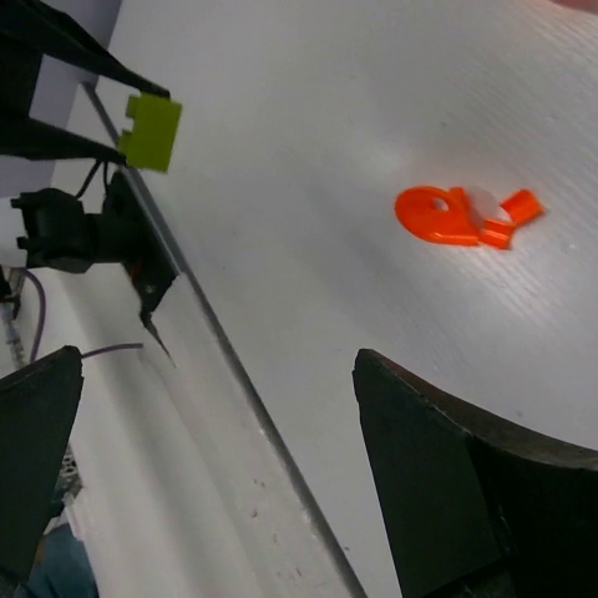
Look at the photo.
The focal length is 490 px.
Compared with the jaws, is the small lime-green studded plastic brick at (147, 146) on the left or the right?
1) left
2) right
1)
How far must you still advance to be level with the small lime-green studded plastic brick at (147, 146)?
1) 4.4 inches
2) 2.2 inches
1)
